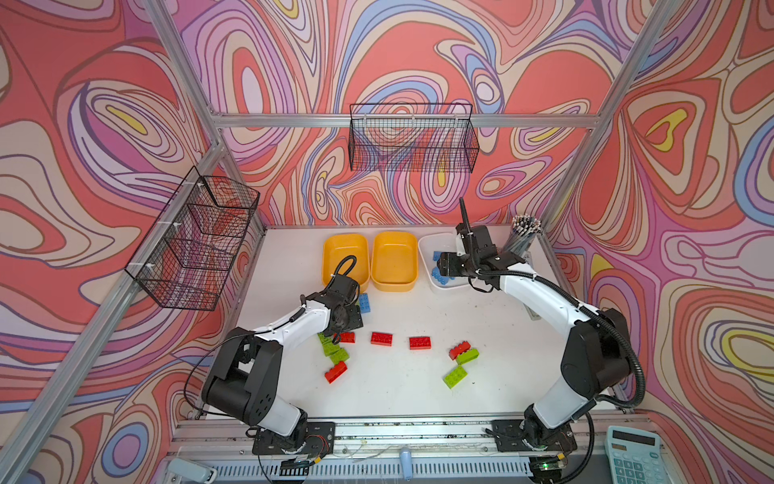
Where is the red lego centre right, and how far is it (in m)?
(415, 343), 0.901 m
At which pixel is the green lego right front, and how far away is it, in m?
(454, 377), 0.834 m
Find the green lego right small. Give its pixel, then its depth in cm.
(470, 355), 86.7 cm
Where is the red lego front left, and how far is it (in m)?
(334, 373), 0.824 m
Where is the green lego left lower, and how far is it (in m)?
(341, 355), 0.869 m
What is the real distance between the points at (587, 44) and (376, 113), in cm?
61.3
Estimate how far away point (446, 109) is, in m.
0.940
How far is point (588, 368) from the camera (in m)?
0.458
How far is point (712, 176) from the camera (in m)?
0.614
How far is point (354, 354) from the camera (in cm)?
89.9
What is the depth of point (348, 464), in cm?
71.2
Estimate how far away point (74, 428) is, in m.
0.520
